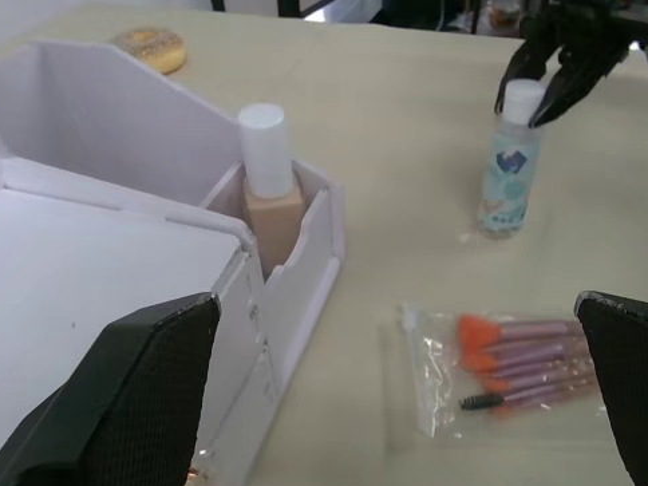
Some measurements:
hey which is further back, the spot at pixel (461, 253) or the spot at pixel (343, 363)
the spot at pixel (461, 253)

what is distance of the spot at pixel (15, 188) to the camera
I need it in centimeters.
22.1 centimetres

The spot at pixel (534, 433) and the spot at pixel (429, 213): which of them is farther from the lens?
the spot at pixel (429, 213)

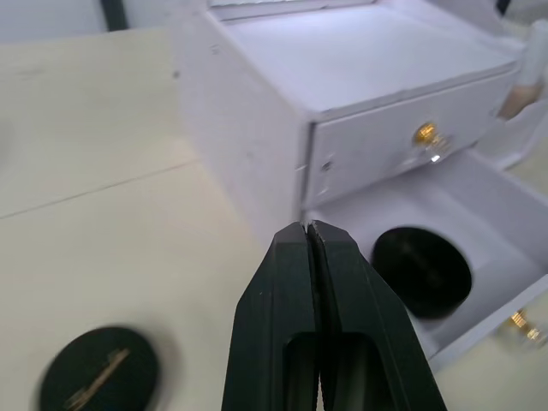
hey which is further back, the spot at pixel (336, 231) or the spot at pixel (307, 68)
the spot at pixel (307, 68)

what is distance of the spot at pixel (229, 60) to the camera
I need it in centimeters.
18.3 centimetres

The spot at pixel (454, 308) and the spot at pixel (504, 37): which of them is farther from the lens?
the spot at pixel (504, 37)

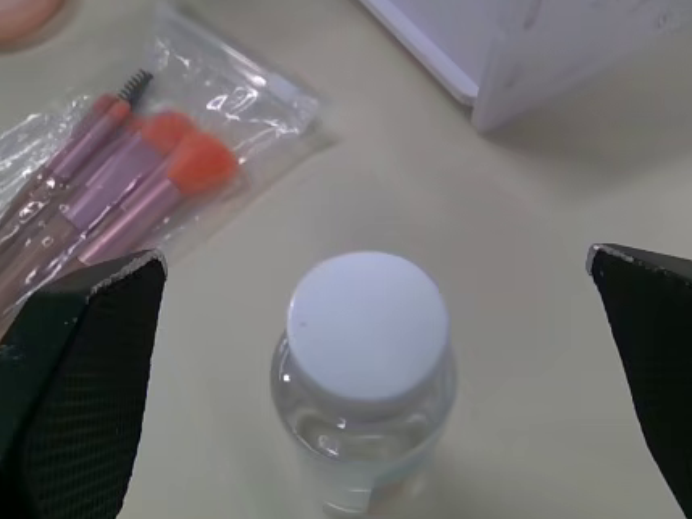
hey which is further back, the spot at pixel (592, 269) or the spot at pixel (558, 94)
the spot at pixel (558, 94)

what is distance of the spot at pixel (294, 319) to the camera
I need it in centimeters.
8.7 centimetres

The spot at pixel (78, 211) and the spot at pixel (45, 350): which of them is farther from the lens?
the spot at pixel (78, 211)

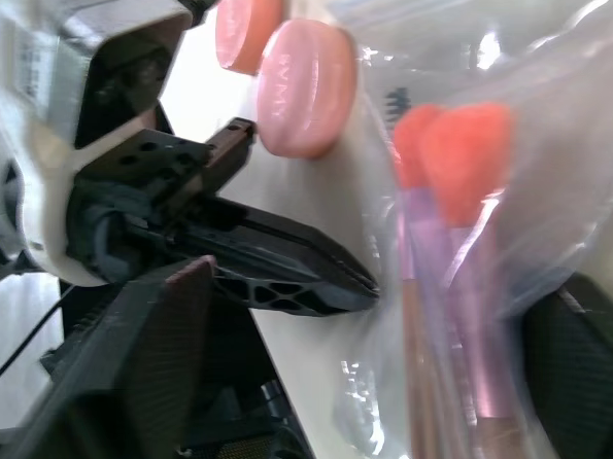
hey which is further back, the spot at pixel (294, 117) or the spot at pixel (550, 252)
the spot at pixel (294, 117)

what is distance of the spot at pixel (146, 82) to the camera
I need it in centimeters.
11.9 centimetres

The spot at pixel (173, 240) and the spot at pixel (431, 54): which of them is farther from the lens?
the spot at pixel (173, 240)

